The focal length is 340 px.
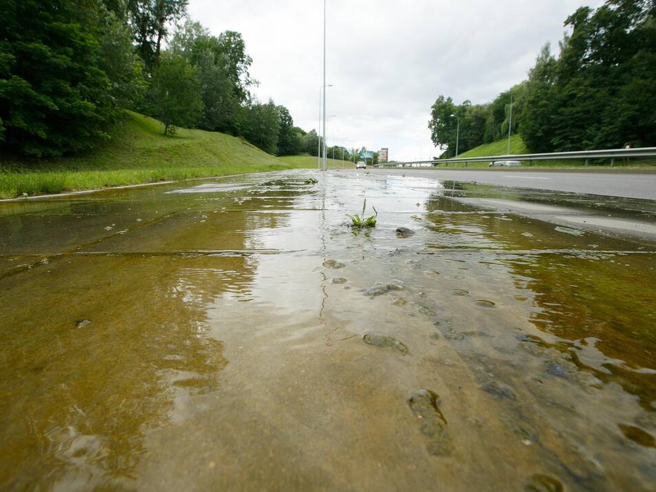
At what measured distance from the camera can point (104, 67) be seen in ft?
76.6

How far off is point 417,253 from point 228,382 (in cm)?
144

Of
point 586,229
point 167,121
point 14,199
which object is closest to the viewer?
point 586,229

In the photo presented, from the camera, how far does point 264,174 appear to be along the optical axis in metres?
18.1

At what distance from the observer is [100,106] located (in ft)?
68.9

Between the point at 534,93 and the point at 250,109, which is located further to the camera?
the point at 250,109

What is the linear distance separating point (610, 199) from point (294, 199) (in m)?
4.72

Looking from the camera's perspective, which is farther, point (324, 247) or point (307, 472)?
point (324, 247)

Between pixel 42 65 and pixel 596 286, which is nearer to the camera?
pixel 596 286

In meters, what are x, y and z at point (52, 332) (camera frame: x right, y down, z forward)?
(-0.87, 0.27, 1.03)

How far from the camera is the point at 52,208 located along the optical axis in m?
4.21

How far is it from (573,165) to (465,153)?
5611cm

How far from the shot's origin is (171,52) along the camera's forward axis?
137ft

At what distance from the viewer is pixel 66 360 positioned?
869 millimetres

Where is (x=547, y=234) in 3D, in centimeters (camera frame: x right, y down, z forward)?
(164, -8, 259)

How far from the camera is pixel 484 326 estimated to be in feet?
3.52

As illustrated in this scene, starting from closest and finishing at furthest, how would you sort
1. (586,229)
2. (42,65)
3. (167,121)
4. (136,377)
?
(136,377) < (586,229) < (42,65) < (167,121)

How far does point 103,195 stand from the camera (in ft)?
19.7

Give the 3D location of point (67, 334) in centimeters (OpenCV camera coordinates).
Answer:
(-81, 27, 102)

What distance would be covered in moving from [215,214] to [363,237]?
6.19 ft

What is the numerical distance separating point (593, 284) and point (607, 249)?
2.89 ft

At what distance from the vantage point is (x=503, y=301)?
4.22 ft

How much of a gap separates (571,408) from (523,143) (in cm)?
6245
